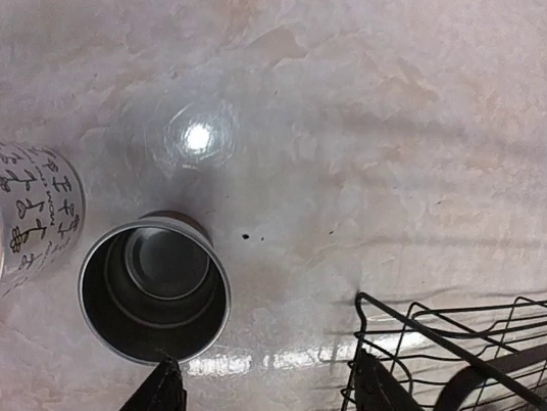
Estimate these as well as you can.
Of pixel (527, 188) and pixel (451, 404), the more distant from the viewpoint is pixel (527, 188).
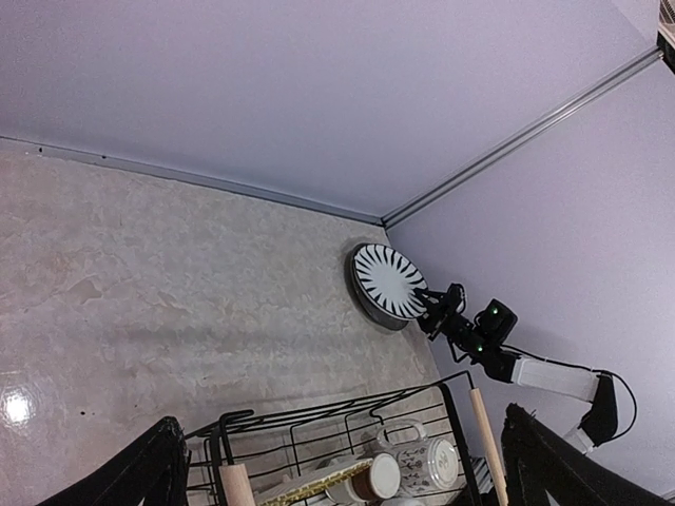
Of pixel (536, 284) and pixel (25, 195), the more distant from the viewpoint is pixel (536, 284).
